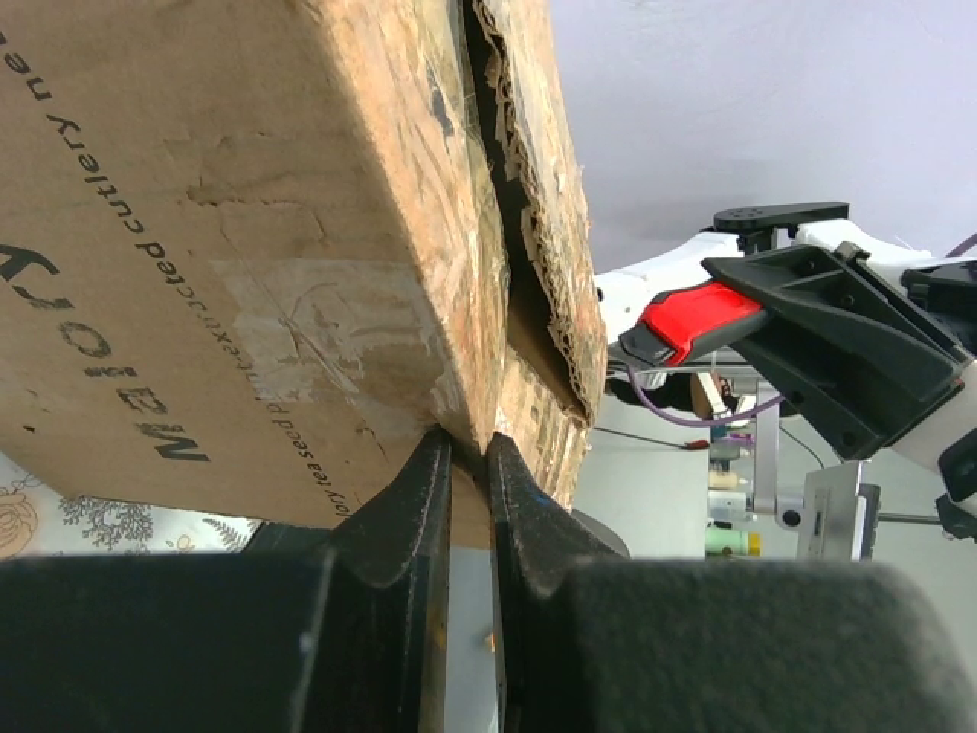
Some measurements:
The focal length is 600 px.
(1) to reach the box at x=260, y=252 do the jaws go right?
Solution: No
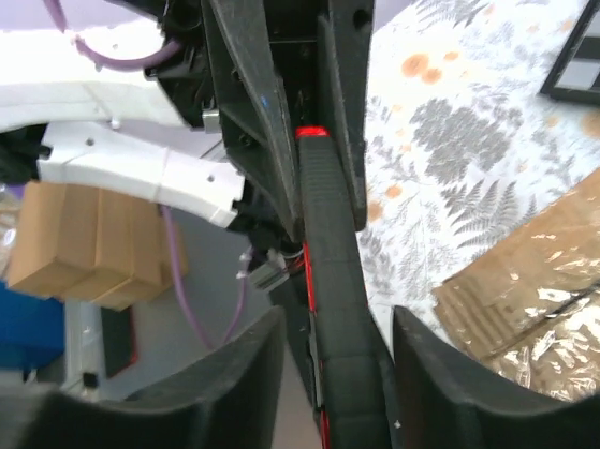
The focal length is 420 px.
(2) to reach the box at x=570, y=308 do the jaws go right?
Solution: Yes
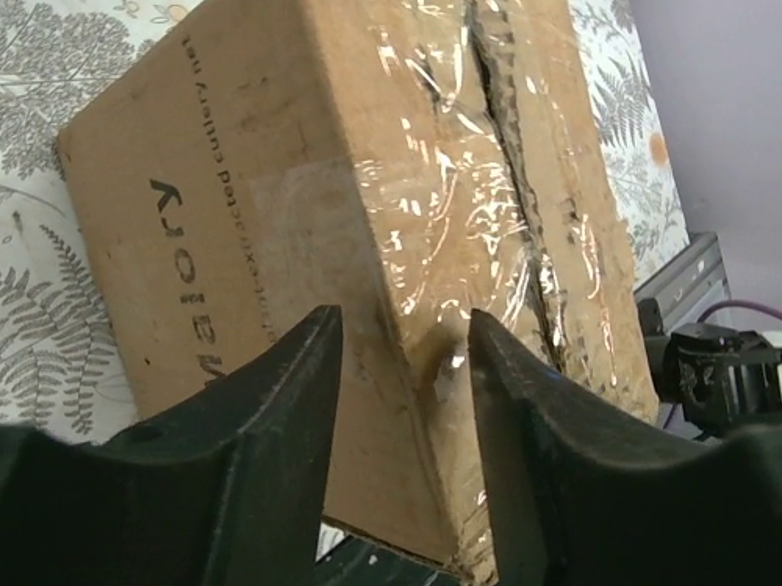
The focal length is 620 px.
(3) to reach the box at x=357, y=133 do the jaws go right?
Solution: No
